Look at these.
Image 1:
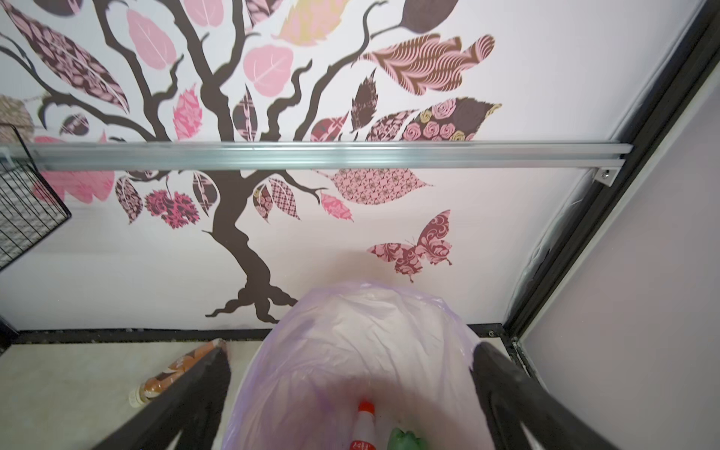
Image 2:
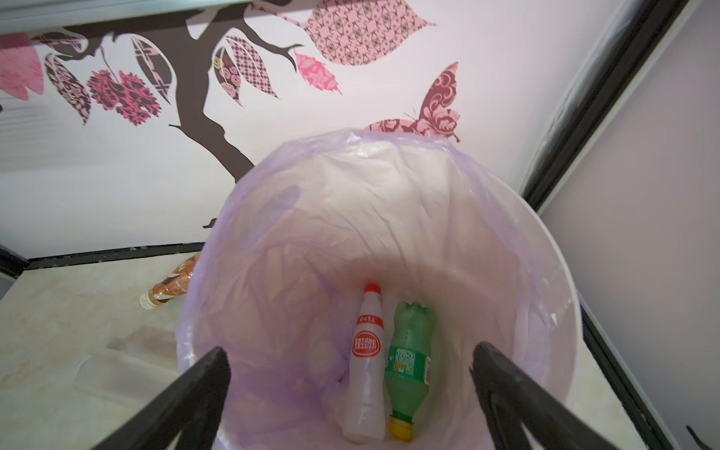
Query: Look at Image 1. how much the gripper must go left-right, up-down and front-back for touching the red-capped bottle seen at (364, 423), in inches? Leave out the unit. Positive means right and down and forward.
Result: [1.1, 15.8, 6.7]
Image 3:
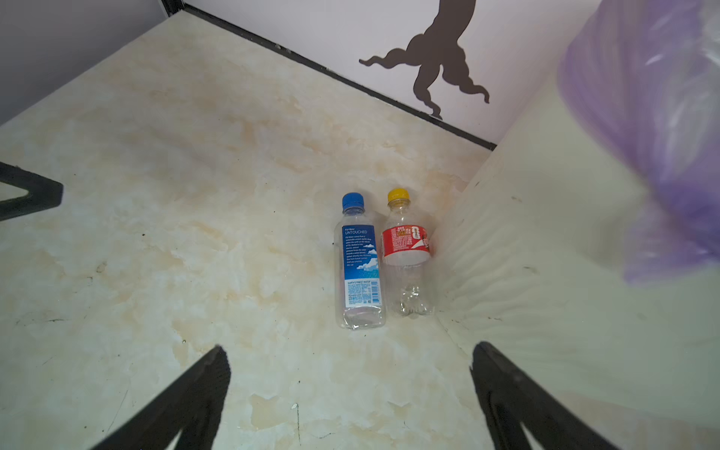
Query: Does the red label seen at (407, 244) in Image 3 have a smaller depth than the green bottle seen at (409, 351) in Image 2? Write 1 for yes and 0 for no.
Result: 1
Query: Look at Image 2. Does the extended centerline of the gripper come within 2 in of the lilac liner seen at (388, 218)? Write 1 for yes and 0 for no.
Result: 0
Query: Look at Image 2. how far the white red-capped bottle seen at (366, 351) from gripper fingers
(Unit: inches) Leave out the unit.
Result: 11.8
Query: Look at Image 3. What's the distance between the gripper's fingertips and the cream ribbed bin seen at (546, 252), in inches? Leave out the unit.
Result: 5.2
